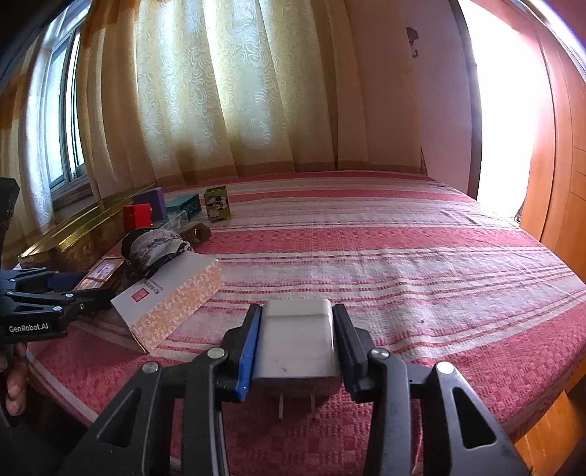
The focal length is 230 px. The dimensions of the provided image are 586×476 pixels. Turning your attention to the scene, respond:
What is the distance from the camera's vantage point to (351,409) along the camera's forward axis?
0.263 feet

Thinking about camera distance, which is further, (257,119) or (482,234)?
(257,119)

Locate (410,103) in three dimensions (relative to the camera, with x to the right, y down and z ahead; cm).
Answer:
(29.9, -38.9, 43.4)

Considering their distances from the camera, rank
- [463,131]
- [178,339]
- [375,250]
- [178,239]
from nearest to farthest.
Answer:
1. [178,339]
2. [178,239]
3. [375,250]
4. [463,131]

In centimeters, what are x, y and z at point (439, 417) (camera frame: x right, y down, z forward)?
(4.3, 4.9, 4.3)

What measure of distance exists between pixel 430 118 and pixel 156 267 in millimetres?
732

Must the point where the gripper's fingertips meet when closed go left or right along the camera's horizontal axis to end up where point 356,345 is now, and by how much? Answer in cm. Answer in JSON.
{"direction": "right", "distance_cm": 2.2}

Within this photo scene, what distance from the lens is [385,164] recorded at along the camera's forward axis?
21.42 inches

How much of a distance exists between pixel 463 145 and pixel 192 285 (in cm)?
83.1

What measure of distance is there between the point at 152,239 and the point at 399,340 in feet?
0.577

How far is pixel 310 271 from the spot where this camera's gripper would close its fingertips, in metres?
0.054

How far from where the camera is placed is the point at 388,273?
0.167m

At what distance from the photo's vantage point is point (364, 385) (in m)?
0.063

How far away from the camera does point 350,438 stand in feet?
0.221

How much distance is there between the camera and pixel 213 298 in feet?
0.503

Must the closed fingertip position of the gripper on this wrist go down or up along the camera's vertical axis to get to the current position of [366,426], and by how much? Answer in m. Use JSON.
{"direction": "down", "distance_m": 0.038}

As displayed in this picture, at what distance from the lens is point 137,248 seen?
0.132 m

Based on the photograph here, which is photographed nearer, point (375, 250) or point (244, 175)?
point (375, 250)

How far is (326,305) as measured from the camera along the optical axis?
108mm

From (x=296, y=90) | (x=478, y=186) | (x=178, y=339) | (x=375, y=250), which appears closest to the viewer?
(x=178, y=339)

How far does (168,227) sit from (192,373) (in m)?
0.222

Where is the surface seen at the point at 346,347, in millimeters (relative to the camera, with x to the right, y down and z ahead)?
(19, 37, 79)

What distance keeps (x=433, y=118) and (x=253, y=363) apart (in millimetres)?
742

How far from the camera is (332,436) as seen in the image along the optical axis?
70mm

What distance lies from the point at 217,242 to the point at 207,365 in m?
0.184

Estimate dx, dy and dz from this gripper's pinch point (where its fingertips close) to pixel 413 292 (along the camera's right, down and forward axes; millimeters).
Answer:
(82, -8, 14)

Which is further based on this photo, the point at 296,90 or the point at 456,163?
the point at 456,163
